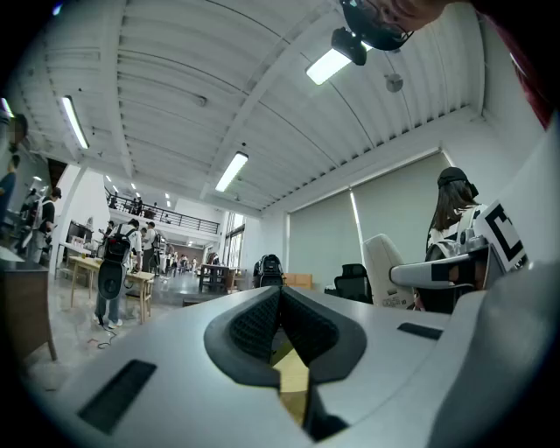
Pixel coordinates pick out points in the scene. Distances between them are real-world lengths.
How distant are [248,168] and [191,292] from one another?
3.879m

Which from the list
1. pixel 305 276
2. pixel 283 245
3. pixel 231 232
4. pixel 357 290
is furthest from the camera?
pixel 231 232

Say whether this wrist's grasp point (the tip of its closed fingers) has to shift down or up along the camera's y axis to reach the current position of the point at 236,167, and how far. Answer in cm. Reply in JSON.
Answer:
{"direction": "up", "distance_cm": 99.9}

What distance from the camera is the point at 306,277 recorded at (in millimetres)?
2703

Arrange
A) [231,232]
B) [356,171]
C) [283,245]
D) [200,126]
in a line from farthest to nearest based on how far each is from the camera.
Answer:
[231,232], [283,245], [356,171], [200,126]

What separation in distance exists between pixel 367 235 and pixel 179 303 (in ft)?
15.613

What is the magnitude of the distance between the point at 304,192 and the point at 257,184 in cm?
123.6

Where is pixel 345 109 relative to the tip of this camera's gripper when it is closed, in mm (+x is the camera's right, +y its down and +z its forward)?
(923, -1692, 1341)

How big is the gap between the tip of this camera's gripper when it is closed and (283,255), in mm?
3643

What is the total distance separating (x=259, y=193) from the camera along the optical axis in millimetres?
3756

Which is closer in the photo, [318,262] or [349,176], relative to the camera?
[349,176]

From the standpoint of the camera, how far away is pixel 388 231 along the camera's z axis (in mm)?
2001

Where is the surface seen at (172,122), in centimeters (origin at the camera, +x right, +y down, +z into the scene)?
(-180.1, -169.4, 151.8)

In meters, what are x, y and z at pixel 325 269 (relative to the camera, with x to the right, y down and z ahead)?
(1.009, 1.025, 2.778)

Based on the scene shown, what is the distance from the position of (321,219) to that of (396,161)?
1982 mm

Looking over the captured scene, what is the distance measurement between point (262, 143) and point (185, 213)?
4.423 metres

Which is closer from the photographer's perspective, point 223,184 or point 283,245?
point 223,184

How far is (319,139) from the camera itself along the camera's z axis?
6.618 ft

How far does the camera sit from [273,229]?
408.9cm

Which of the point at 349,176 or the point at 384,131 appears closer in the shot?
the point at 384,131

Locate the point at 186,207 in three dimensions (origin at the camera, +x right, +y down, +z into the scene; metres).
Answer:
(-3.813, -0.626, 4.724)

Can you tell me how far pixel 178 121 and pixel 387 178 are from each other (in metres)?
3.916

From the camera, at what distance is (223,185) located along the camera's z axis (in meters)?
2.592

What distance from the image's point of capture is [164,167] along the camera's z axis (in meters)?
2.476

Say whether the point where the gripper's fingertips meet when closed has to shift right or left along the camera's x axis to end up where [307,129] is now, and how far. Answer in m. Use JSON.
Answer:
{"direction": "right", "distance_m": 0.427}

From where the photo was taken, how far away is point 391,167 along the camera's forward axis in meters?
1.903

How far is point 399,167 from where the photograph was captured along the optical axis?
190.8 centimetres
